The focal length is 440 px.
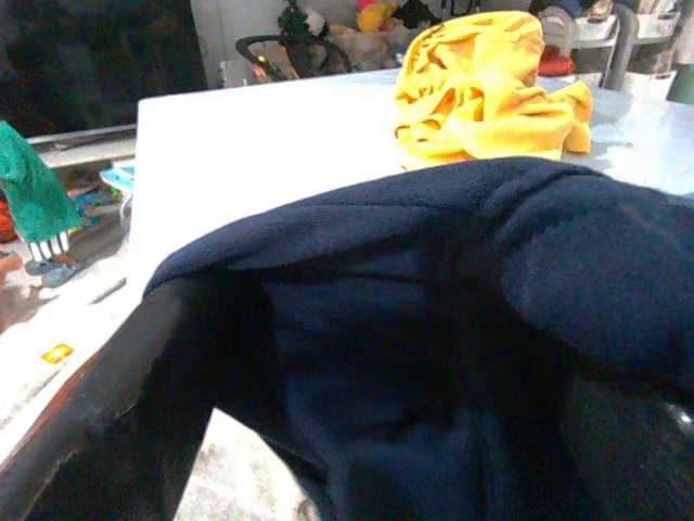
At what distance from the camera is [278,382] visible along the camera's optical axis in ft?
0.34

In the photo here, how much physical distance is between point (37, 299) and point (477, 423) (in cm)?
177.9

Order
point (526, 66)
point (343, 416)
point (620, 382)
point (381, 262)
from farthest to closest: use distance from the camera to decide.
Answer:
point (526, 66)
point (343, 416)
point (381, 262)
point (620, 382)

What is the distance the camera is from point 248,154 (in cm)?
49.9

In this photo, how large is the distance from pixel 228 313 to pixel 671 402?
0.07 m

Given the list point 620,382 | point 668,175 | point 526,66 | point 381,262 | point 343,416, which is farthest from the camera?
point 526,66

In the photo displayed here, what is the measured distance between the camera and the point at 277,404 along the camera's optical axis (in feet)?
0.35

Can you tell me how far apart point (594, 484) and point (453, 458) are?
3.4cm

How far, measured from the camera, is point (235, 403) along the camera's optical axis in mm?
99

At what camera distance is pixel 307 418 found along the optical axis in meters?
0.11

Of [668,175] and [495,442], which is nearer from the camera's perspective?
[495,442]

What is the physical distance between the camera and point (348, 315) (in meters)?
0.10

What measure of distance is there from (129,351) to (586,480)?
0.08 metres

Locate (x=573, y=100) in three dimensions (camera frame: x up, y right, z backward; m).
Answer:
(0.156, 0.218, -0.435)

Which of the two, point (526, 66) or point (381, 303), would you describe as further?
point (526, 66)

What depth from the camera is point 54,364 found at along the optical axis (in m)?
1.22

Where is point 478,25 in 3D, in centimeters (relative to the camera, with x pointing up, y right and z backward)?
(27.6, 15.0, -52.0)

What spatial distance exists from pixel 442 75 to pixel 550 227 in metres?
0.52

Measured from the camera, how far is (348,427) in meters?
0.11

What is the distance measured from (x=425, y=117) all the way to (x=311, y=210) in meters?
0.41

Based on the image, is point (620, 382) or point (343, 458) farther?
point (343, 458)

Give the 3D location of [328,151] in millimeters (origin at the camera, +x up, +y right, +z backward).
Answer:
(119, -27, -492)

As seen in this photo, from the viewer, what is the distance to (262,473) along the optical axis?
91.6cm
